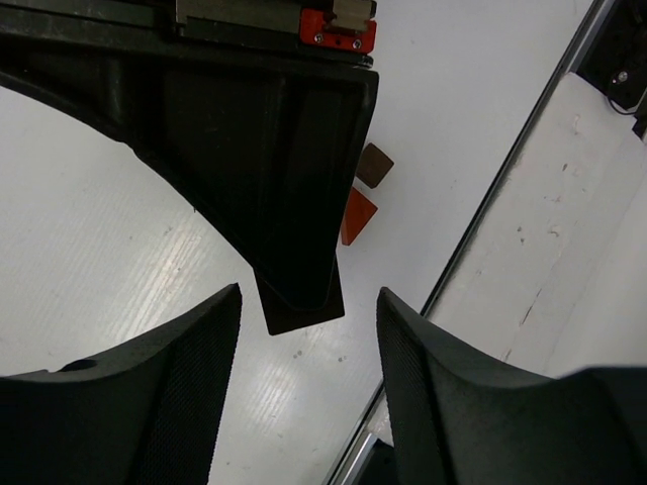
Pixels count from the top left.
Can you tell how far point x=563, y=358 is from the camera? about 413 mm
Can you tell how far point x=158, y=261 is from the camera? about 346 mm
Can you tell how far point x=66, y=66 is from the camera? about 91 mm
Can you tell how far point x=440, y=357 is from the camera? about 80 mm
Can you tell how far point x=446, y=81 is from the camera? about 374 mm
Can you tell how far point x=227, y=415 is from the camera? about 360 mm
